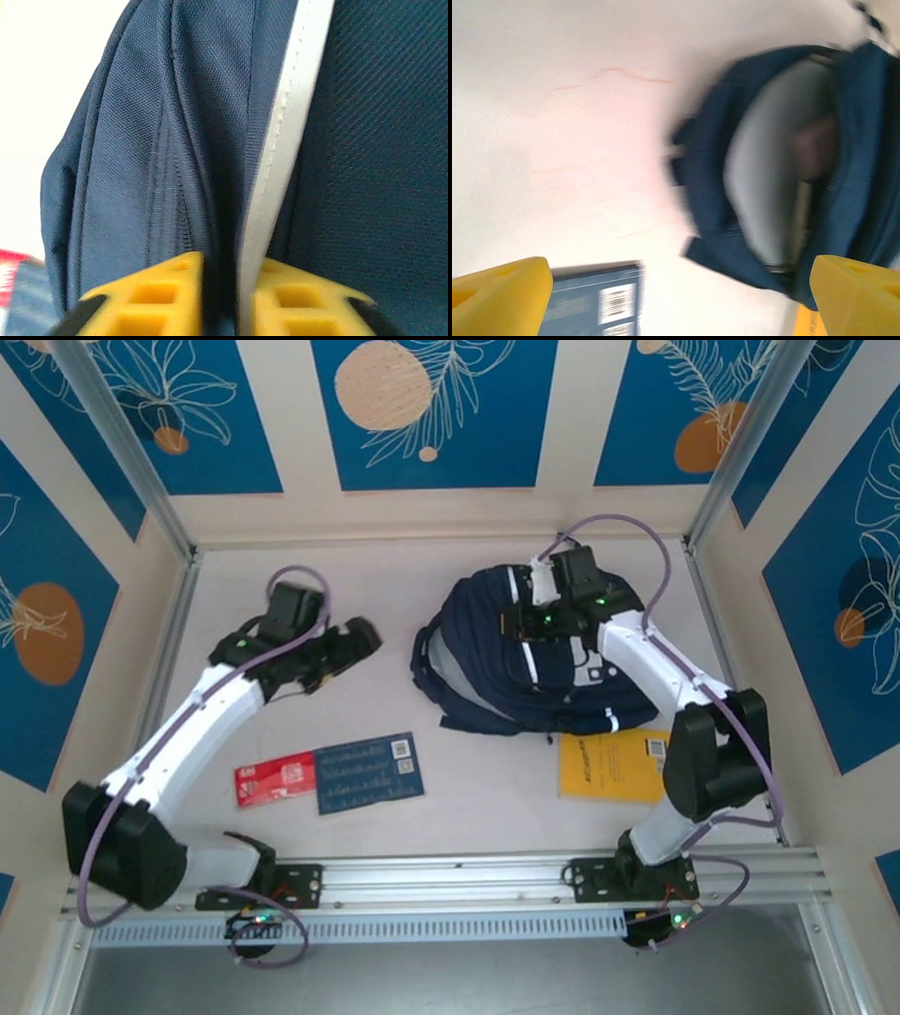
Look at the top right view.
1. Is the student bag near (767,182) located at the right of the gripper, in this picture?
yep
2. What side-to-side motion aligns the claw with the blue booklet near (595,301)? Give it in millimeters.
That's 78 mm to the left.
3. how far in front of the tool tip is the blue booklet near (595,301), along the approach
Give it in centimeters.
Close to 10.8 cm.
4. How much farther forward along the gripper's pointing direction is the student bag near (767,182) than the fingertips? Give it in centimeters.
Around 20.2 cm forward.
